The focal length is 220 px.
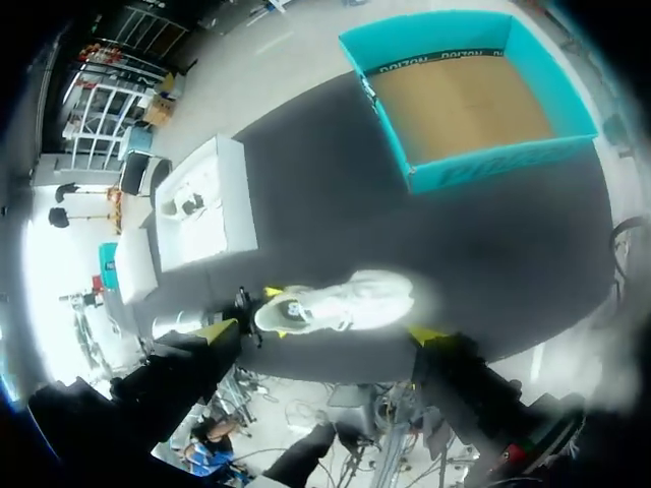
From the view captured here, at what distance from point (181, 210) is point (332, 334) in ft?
1.72

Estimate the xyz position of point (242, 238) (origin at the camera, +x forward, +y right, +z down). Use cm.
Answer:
(46.8, -17.4, -1.5)

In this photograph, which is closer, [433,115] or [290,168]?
[433,115]

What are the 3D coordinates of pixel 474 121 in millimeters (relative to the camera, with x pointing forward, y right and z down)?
(279, 298, -237)

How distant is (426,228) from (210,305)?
65.0cm

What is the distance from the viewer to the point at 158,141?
2.26 metres

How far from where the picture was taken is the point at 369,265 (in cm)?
40.0

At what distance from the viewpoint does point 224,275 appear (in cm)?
57.1

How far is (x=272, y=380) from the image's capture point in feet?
5.12

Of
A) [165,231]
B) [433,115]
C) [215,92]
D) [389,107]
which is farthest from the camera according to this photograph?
[215,92]

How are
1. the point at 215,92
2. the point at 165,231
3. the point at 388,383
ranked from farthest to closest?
the point at 215,92
the point at 388,383
the point at 165,231

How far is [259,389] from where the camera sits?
160.3 centimetres

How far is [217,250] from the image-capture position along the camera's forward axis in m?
0.57

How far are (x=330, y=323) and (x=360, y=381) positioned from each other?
0.702 feet

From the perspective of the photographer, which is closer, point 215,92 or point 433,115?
point 433,115

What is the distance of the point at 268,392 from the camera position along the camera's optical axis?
159.5 cm

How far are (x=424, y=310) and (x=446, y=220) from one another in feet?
0.57

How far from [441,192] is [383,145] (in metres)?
0.14

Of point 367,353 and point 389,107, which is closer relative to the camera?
point 389,107

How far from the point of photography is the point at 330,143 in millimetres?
414

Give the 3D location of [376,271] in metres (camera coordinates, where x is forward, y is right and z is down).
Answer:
(0.365, 0.101, 0.047)

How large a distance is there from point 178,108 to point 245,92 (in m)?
1.45

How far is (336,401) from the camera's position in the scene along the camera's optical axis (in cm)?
100.8
